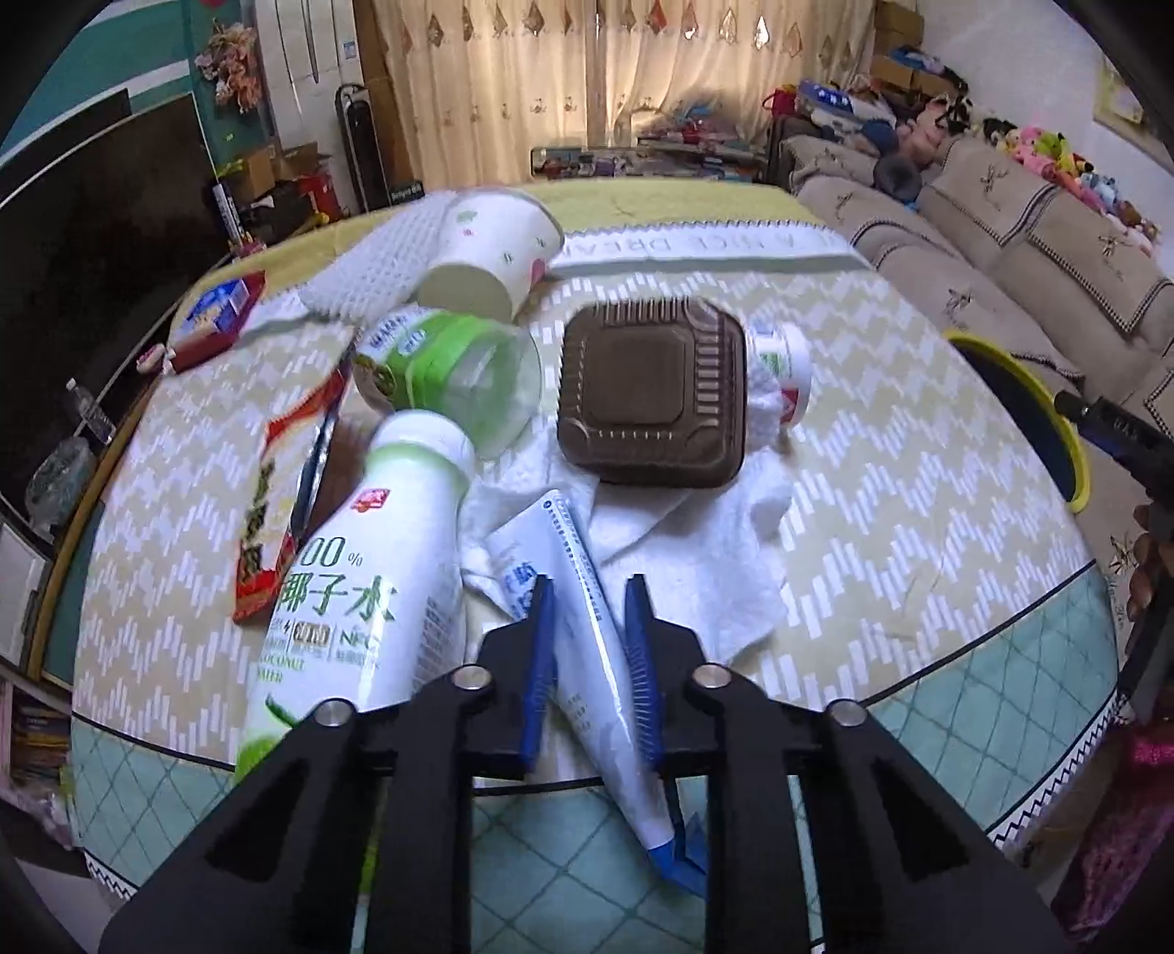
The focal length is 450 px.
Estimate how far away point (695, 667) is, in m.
0.080
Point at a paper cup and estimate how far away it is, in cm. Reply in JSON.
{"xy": [492, 257], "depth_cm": 20.2}
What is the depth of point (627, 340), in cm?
15.3
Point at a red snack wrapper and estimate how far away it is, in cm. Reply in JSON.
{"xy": [272, 514], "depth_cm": 14.9}
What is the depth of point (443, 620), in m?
0.115
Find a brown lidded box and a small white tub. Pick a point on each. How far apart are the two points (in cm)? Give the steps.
Brown lidded box: pixel (654, 397), depth ~ 15.0 cm
Small white tub: pixel (782, 368), depth ~ 16.1 cm
Gap across the image ~ 5.6 cm
Depth gap = 16.1 - 15.0 = 1.1 cm
Straight-line distance = sqrt(gap across the image**2 + depth gap**2) = sqrt(5.6**2 + 1.1**2) = 5.7 cm
